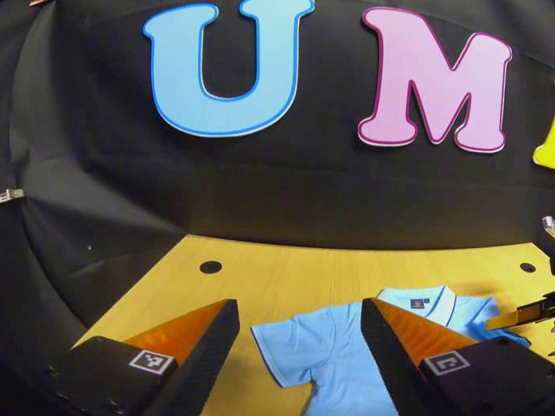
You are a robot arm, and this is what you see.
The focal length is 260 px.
<question>Can you tell me which is farther away, the spot at pixel (97, 256) or the spot at pixel (230, 15)? Answer in a sentence.</question>
<answer>Of the two, the spot at pixel (97, 256) and the spot at pixel (230, 15), the farther is the spot at pixel (97, 256).</answer>
<question>Identify the one closer to the camera: the spot at pixel (459, 272) or the spot at pixel (432, 354). Answer in a sentence.</question>
<answer>Of the spot at pixel (459, 272) and the spot at pixel (432, 354), the lower depth value goes to the spot at pixel (432, 354).</answer>
<question>Which is farther from the spot the photo was taken from, the spot at pixel (133, 158) or the spot at pixel (154, 50)? Answer in a sentence.</question>
<answer>Of the spot at pixel (133, 158) and the spot at pixel (154, 50), the camera is farther from the spot at pixel (133, 158).</answer>
<question>How far away from the viewer does the spot at pixel (184, 79) sit, in cm? Answer in a sentence.</question>
<answer>In camera coordinates, the spot at pixel (184, 79) has a depth of 39.5 centimeters.</answer>
